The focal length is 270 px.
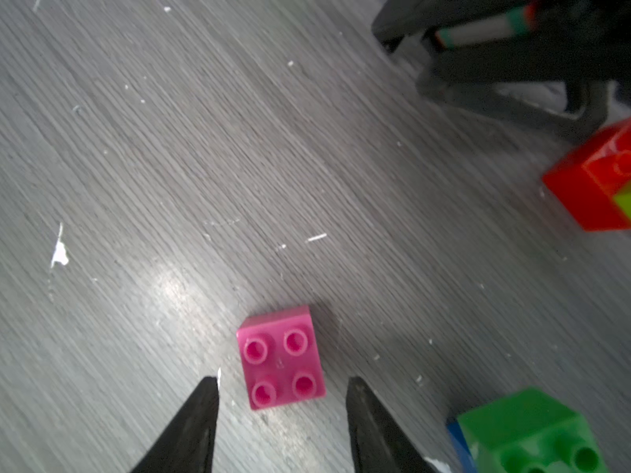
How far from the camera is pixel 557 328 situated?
0.128m

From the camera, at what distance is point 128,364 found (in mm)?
117

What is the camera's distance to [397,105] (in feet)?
0.417

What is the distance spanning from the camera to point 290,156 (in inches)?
4.88

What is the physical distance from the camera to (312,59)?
12.6 cm

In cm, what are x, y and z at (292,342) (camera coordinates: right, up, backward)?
(-0.9, -3.9, -10.3)

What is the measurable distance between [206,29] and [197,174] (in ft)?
0.216

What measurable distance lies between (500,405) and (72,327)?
0.187 meters

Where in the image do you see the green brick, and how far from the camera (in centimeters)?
(526, 430), 9.2 centimeters

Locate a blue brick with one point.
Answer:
(453, 434)

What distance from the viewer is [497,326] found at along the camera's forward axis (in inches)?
5.00

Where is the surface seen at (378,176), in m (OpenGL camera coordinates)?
(0.028, 0.026, -0.126)

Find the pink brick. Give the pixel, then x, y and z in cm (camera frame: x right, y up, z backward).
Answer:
(280, 356), at (-1.4, -4.4, -10.3)

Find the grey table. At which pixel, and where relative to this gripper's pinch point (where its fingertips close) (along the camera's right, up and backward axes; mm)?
(88,164), offset (-101, 84, -24)

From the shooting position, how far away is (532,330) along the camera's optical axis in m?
0.128

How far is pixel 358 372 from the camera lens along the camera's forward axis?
12.3 cm

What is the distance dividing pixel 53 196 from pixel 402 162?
0.547 ft

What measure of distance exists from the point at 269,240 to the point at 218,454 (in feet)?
0.312
